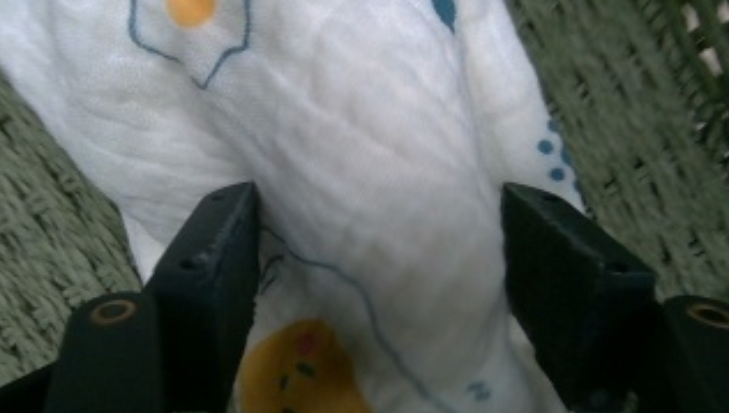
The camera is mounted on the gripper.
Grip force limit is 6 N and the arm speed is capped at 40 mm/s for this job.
What's the straight distance from the white printed cloth at (351, 121) over to pixel (453, 388)? I need it in inches.

1.9

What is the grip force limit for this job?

6 N

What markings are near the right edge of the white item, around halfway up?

There is a cluster of small blue dots.

Depth estimate for pixel (358, 109), please. I need it in inches.

3.3

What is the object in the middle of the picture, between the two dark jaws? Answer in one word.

Cloth

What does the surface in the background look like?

It is a green surface with a rough, woven-looking texture.

camera to pixel (453, 388) distance pls
I need it in inches.

3.5

Which object lies further away from the lens, the white printed cloth at (351, 121) or pixel (469, 24)?

pixel (469, 24)

